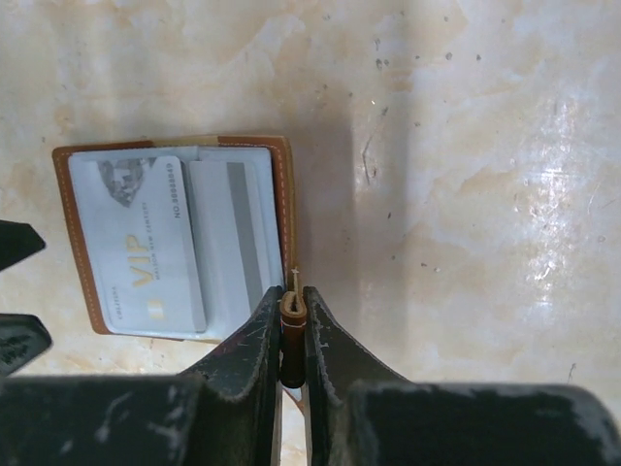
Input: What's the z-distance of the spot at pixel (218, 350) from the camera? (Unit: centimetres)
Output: 8.8 cm.
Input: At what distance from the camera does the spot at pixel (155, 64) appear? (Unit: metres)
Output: 0.186 m.
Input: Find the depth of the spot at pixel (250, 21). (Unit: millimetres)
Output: 169 mm.
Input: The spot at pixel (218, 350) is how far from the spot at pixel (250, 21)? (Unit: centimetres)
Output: 13.7 cm.
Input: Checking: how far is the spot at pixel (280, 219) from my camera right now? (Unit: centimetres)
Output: 18.1 cm.
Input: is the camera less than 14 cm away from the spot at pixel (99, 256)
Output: No.
